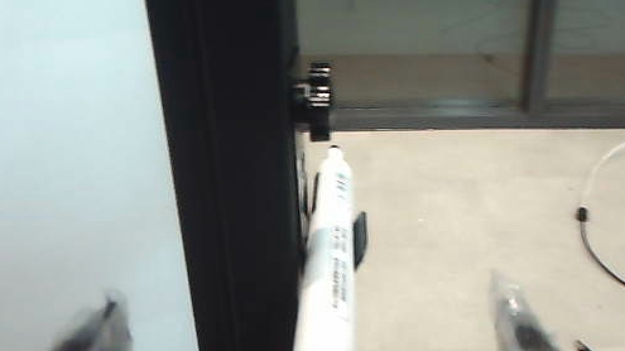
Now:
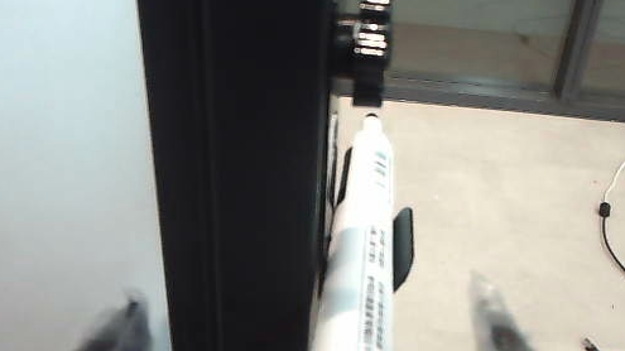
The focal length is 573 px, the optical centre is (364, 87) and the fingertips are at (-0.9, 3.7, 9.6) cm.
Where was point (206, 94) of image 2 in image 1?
[212, 140]
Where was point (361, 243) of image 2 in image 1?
[329, 237]
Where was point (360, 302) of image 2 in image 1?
[329, 274]
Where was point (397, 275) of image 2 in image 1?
[358, 257]
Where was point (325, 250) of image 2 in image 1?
[303, 246]
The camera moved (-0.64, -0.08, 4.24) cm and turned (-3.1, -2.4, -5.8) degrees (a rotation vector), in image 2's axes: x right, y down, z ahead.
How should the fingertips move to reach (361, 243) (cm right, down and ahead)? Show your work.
Same point in image 1: (329, 237)
Lens distortion: small
With the camera's turn undone = (329, 237) rotated by (3.1, 2.4, 5.8) degrees = (340, 201)
Shift in y = 201 - 243 = -42 px
Pixels from centre = 201 - 87 = 114 px
Depth = (focal length × move down - pixels from centre × move ahead) / shift = (573 × (-0.08) - 114 × 4.24) / (-42) = (-45.84 - 483.36) / (-42) = -529.2 / (-42) = 12.6 cm
Right of the camera = (x - centre x) × depth / focal length = (361 - 364) × 12.6 / 573 = -0.1 cm
Down from the camera = (y - centre y) × depth / focal length = (243 - 87) × 12.6 / 573 = 3.4 cm
From the fingertips = (right, down, depth) - fingertips = (-0.1, 3.4, 12.6) - (-0.9, 3.7, 9.6) = (0.8, -0.3, 3.0) cm
Between the fingers? no
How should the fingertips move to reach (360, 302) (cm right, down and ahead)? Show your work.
Same point in image 1: (329, 274)
Lens distortion: small
With the camera's turn undone = (329, 274) rotated by (3.1, 2.4, 5.8) degrees = (337, 237)
Shift in y = 237 - 302 = -65 px
Pixels from centre = 237 - 87 = 150 px
Depth = (focal length × move down - pixels from centre × move ahead) / shift = (573 × (-0.08) - 150 × 4.24) / (-65) = (-45.84 - 636) / (-65) = -681.84 / (-65) = 10.5 cm
Right of the camera = (x - centre x) × depth / focal length = (360 - 364) × 10.5 / 573 = -0.1 cm
Down from the camera = (y - centre y) × depth / focal length = (302 - 87) × 10.5 / 573 = 3.9 cm
From the fingertips = (right, down, depth) - fingertips = (-0.1, 3.9, 10.5) - (-0.9, 3.7, 9.6) = (0.8, 0.2, 0.9) cm
Between the fingers? maybe
